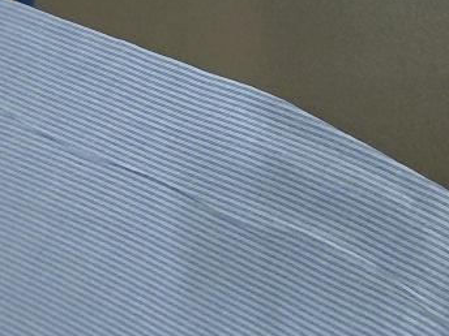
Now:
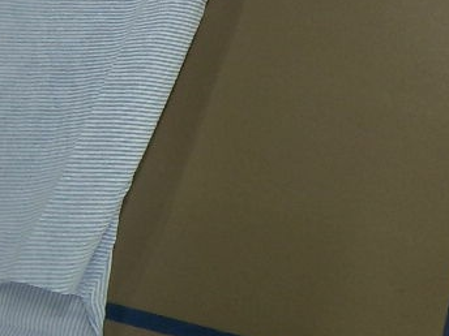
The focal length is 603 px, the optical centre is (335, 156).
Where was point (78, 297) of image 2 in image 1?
out of view
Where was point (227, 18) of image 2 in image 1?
out of view
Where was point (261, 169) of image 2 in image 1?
out of view
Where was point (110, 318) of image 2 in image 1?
out of view
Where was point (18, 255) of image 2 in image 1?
out of view
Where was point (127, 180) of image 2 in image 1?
out of view
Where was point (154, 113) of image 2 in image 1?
out of view
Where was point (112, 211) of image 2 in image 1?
out of view
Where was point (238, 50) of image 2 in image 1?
out of view
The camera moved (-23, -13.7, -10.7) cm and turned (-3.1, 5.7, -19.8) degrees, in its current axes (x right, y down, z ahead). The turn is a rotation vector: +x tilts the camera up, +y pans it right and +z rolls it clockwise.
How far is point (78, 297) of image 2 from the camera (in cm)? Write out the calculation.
Same point in image 1: out of view, so can't triangulate
Depth ≈ 35.4 cm
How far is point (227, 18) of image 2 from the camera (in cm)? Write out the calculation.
Same point in image 1: out of view, so can't triangulate
Depth ≈ 38.6 cm
